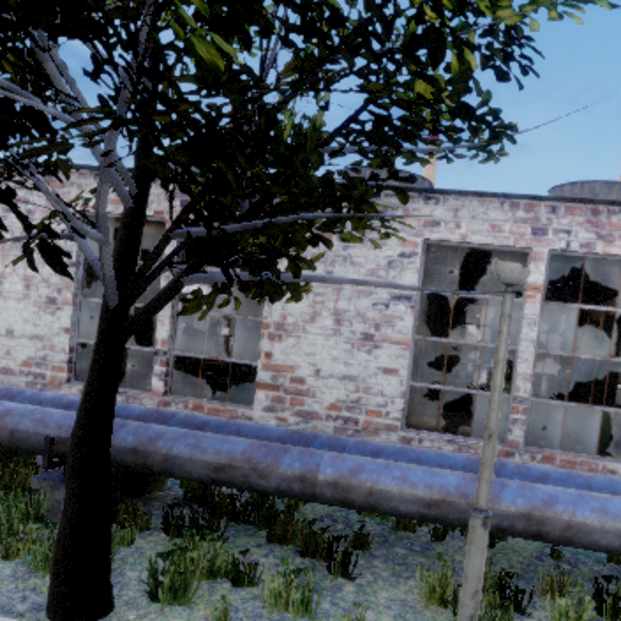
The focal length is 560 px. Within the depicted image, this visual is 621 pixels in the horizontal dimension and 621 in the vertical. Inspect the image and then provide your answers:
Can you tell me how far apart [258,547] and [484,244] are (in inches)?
221

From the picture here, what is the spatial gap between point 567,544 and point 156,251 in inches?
185

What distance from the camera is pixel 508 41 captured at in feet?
17.9

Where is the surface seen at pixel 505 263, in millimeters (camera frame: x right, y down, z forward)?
(1518, -351, 4243)

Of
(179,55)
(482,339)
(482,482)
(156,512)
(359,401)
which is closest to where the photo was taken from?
(482,482)

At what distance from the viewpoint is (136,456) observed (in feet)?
21.8

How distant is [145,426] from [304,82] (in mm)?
4723

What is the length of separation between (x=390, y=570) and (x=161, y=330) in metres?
6.19

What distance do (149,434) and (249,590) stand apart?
2188 mm

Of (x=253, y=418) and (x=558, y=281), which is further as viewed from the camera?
(x=558, y=281)

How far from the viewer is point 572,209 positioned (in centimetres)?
838

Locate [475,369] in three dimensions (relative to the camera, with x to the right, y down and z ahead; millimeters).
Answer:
(9152, 3307, 29909)

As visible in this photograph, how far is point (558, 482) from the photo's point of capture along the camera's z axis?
610 centimetres

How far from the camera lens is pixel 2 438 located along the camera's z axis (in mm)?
7268

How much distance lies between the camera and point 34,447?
7.14 metres

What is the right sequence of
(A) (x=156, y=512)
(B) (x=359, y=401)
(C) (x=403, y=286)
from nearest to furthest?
(C) (x=403, y=286)
(A) (x=156, y=512)
(B) (x=359, y=401)

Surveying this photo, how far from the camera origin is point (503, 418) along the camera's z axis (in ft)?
30.4

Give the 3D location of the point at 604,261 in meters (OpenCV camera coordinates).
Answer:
(5.91, -0.96, 10.74)

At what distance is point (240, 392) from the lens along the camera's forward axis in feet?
40.7

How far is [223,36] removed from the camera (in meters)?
3.73

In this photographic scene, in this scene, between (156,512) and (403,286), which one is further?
(156,512)

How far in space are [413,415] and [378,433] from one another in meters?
9.15

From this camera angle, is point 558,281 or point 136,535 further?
point 558,281
